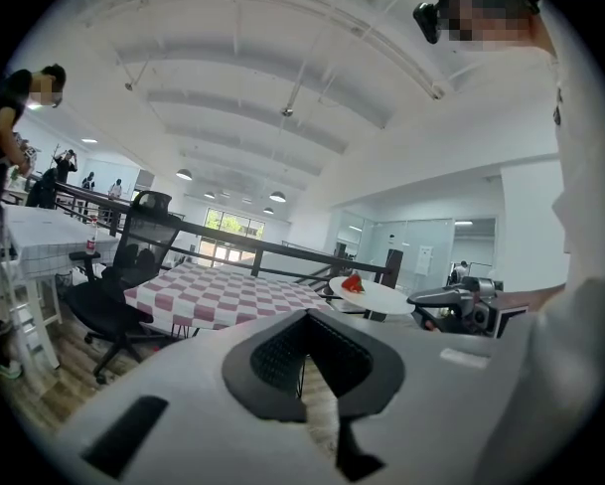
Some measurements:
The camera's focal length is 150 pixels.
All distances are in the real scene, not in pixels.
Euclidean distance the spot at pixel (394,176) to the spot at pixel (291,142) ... 3.13 m
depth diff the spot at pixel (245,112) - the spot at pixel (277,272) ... 1.50 m
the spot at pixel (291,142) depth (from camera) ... 3.84 m
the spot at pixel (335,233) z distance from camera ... 4.42 m
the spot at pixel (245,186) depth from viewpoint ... 6.56 m
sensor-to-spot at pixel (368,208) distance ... 4.42 m
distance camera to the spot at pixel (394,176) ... 2.04 m
